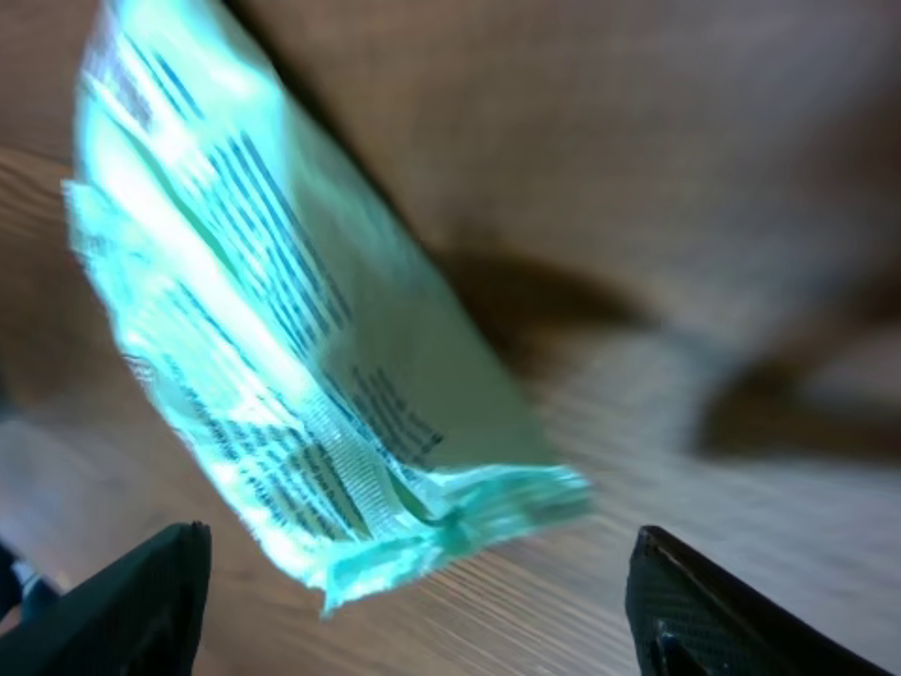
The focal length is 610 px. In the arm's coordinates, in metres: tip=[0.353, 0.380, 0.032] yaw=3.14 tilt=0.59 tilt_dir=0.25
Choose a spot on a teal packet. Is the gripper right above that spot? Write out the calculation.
Teal packet: at (318, 368)
Going straight down, the gripper lands at: (487, 465)
Error right in the image ≈ -0.027 m
Error up in the image ≈ 0.019 m
Image right, in the arm's axes = (cos(yaw), sin(yaw)) = (cos(3.14), sin(3.14)) = (-1.000, 0.002)
Image up, in the arm's axes = (-sin(yaw), cos(yaw)) = (-0.002, -1.000)
Move = error right · image right + error up · image up = -0.027 · (-1.000, 0.002) + 0.019 · (-0.002, -1.000) = (0.027, -0.019) m
Target = tip + move = (0.353, 0.380) + (0.027, -0.019) = (0.380, 0.361) m
Distance to move = √(0.027² + (-0.019)²) = 0.033 m
Lined up (within 0.02 m)? 0.033 ≥ 0.02, so no
